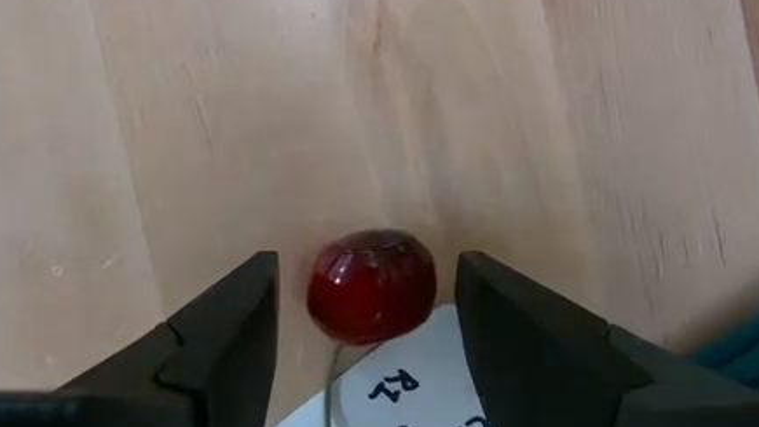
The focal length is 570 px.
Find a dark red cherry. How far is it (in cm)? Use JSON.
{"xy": [370, 283], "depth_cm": 9.9}
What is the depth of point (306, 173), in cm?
11.6
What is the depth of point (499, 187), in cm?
11.9
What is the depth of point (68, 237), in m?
0.112
